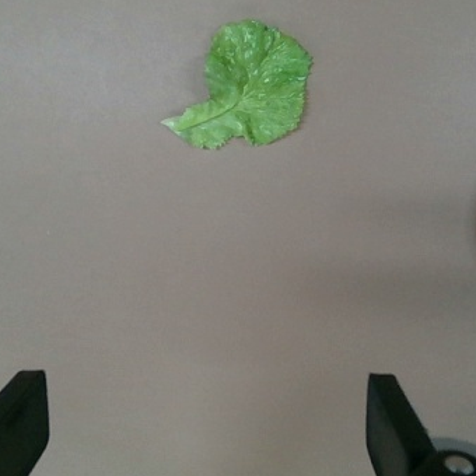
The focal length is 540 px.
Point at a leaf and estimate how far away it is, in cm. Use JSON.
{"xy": [256, 66], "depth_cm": 58.1}
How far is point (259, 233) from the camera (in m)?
0.612
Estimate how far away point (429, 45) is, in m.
0.571
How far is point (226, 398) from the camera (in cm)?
64.1
